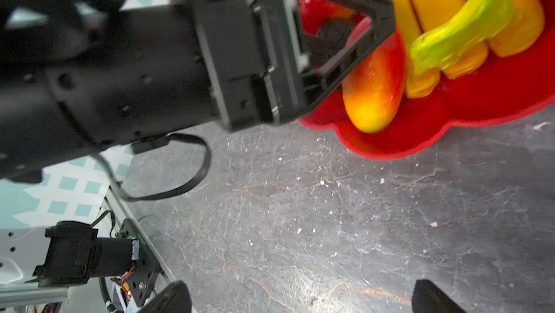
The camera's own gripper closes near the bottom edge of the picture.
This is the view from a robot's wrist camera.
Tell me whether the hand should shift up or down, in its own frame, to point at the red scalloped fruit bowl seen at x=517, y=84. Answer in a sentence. For pointing at the red scalloped fruit bowl seen at x=517, y=84, the required vertical shift in the gripper's frame is up.
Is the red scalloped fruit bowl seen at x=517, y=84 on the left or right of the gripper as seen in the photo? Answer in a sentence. To reach the red scalloped fruit bowl seen at x=517, y=84, the hand has to go right.
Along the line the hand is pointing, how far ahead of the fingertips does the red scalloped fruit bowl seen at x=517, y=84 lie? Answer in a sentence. For the fingertips to be even with the red scalloped fruit bowl seen at x=517, y=84, the arm must advance 3.7 inches.
